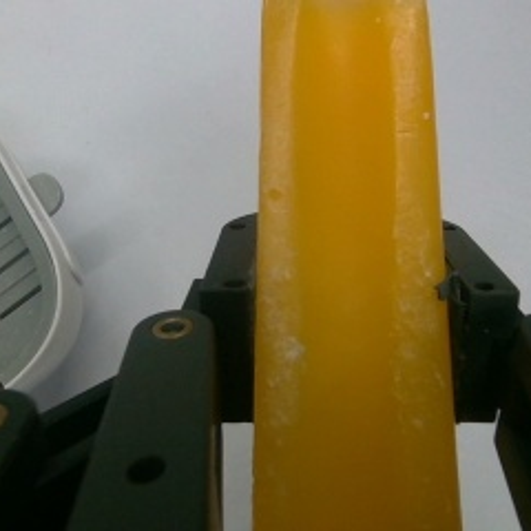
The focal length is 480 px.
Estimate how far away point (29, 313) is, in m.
0.183
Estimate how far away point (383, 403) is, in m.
0.076
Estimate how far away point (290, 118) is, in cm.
8.7
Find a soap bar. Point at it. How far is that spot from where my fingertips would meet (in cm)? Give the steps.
Where the fingertips would meet: pixel (329, 244), depth: about 10.8 cm
Soap bar: pixel (355, 472), depth: about 7.4 cm
Forward = object depth - fingertip depth = 7.4 - 10.8 = -3.4 cm
Right of the fingertips: about 0.3 cm
Down from the fingertips: about 3.6 cm
Distance = sqrt(forward^2 + right^2 + down^2) = sqrt((-3.4)^2 + 0.3^2 + 3.6^2) = 5.0 cm
